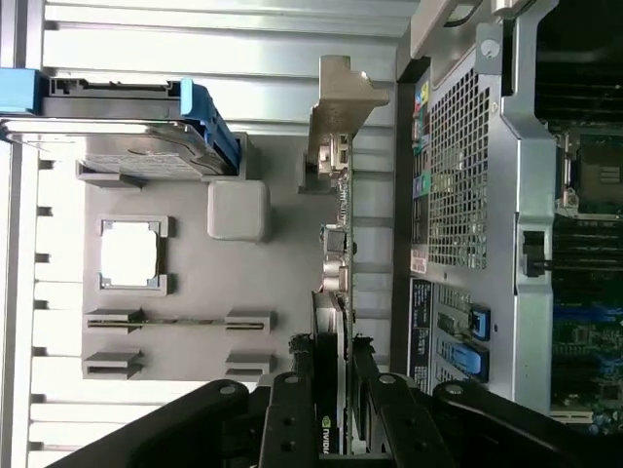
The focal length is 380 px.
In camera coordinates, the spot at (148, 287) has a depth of 30.9cm.
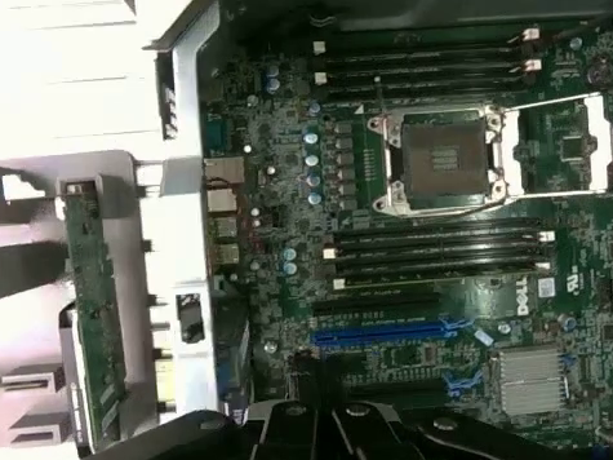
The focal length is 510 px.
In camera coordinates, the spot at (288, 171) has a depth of 35.0cm.
